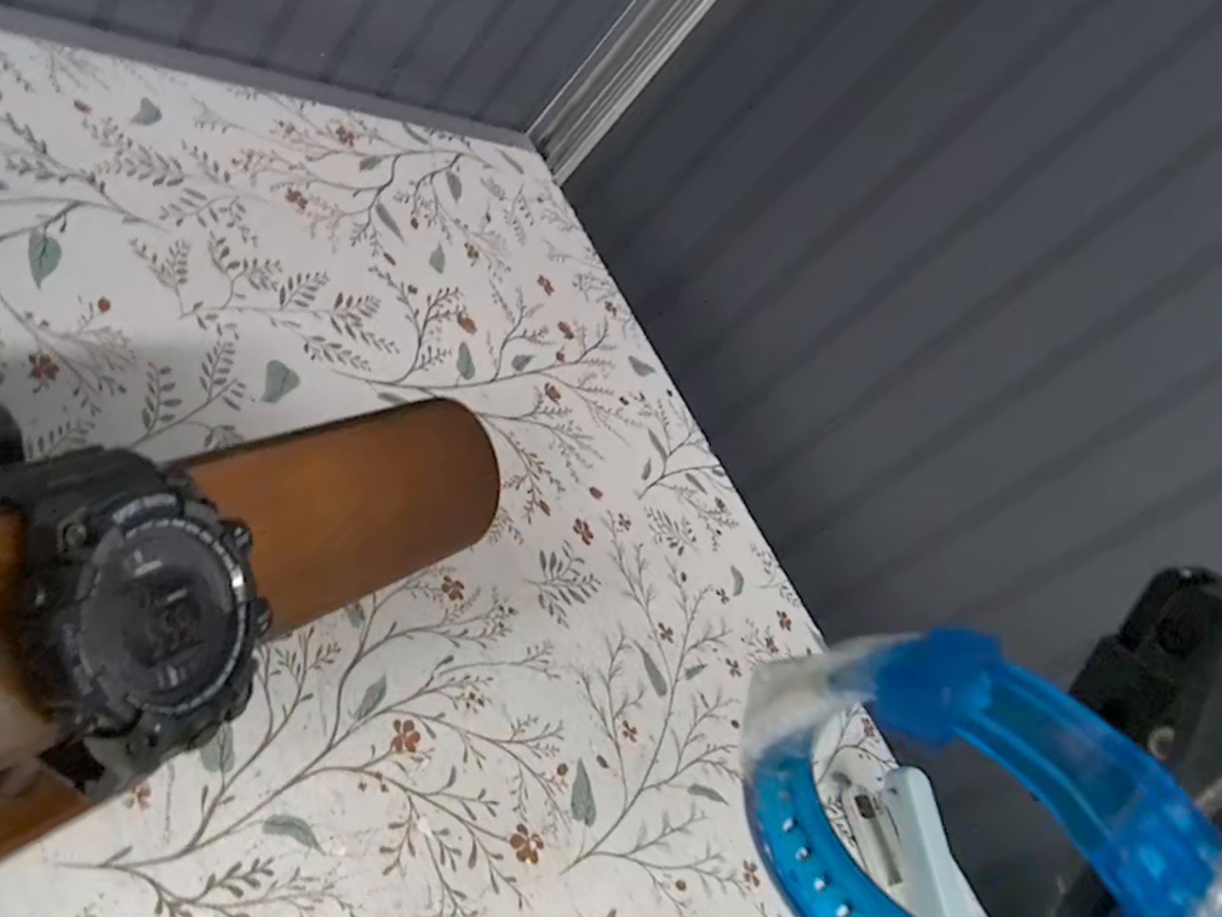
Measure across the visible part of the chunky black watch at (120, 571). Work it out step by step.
Real size ≈ 4.7 cm
Edge pixels: (18, 613), (240, 524)
Size in the image = sqrt((240 - 18)^2 + (613 - 524)^2) = 239 px
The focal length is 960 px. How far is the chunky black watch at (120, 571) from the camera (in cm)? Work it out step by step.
Distance = focal length * real size / size in the image = 960 * 4.7 / 239 = 18.9 cm
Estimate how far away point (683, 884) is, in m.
0.501
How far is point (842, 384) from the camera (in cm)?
75.6
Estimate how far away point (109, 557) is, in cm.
18.6
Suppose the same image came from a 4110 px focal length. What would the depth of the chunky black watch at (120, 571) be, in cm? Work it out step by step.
Distance = focal length * real size / size in the image = 4110 * 4.7 / 239 = 80.8 cm
